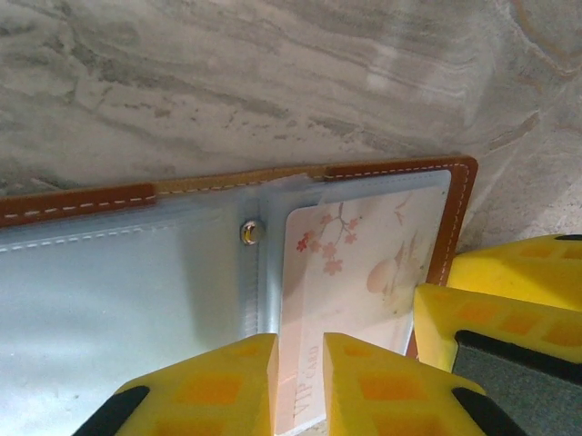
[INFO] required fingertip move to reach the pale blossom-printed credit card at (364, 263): right: 1.9 centimeters, up: 1.2 centimeters, forward: 2.4 centimeters
